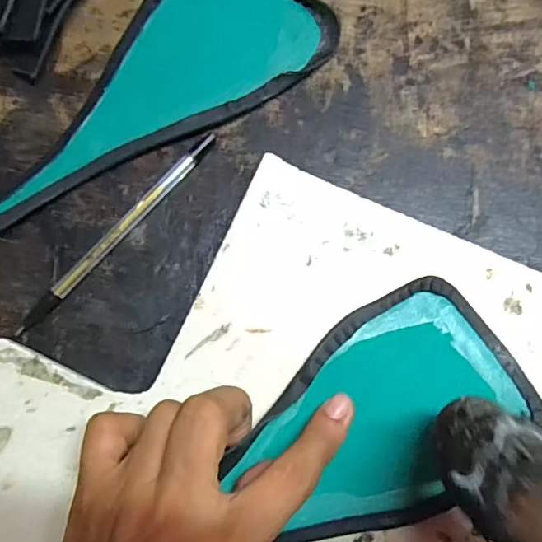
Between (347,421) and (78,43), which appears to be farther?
(78,43)

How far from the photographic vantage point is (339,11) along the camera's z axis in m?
0.289

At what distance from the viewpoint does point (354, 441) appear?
0.711 feet

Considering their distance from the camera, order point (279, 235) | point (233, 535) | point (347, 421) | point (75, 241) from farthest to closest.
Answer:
point (75, 241)
point (279, 235)
point (347, 421)
point (233, 535)

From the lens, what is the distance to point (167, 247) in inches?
10.35

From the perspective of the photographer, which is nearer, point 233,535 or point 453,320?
point 233,535

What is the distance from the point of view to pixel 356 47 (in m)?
0.285

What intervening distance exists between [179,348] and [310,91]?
6.20 inches

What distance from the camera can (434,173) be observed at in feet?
0.881

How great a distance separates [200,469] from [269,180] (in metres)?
0.137

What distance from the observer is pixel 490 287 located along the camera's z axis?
0.756ft

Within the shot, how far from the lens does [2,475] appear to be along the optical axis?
0.716 feet

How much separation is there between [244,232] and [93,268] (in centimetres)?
8.4

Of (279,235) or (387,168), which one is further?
(387,168)

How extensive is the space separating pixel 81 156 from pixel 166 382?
13.4 cm

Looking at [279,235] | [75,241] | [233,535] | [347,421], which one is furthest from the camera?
[75,241]

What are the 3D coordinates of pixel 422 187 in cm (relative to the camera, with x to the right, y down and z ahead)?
(8.1, -4.4, 26.7)

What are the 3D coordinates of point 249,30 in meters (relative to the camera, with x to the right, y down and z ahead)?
(-0.012, -0.133, 0.283)

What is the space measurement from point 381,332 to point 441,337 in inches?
1.07

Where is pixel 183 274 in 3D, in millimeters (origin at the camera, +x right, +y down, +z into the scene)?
(-46, 2, 260)

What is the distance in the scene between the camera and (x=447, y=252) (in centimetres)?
23.4

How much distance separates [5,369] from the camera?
23.0cm

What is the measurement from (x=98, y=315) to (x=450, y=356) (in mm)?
174
